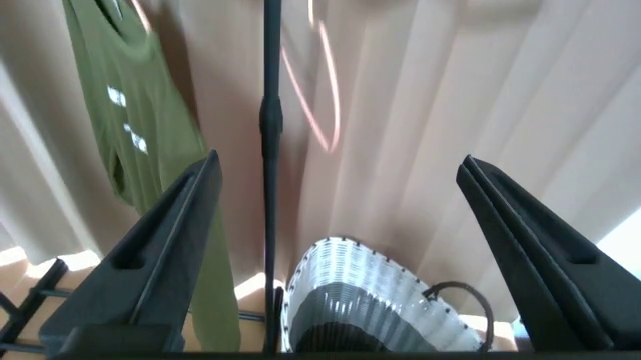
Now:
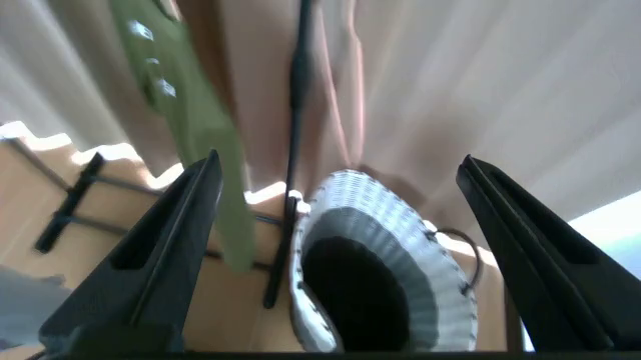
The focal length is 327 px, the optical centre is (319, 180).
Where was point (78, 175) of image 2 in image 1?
[27, 292]
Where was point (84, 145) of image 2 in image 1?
[40, 256]
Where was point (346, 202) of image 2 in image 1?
[333, 277]
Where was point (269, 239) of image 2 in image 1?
[255, 338]
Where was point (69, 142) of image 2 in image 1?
[23, 257]
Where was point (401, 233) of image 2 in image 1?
[397, 301]
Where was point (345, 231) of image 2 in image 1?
[336, 314]
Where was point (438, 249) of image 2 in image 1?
[440, 308]
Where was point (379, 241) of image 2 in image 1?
[375, 319]
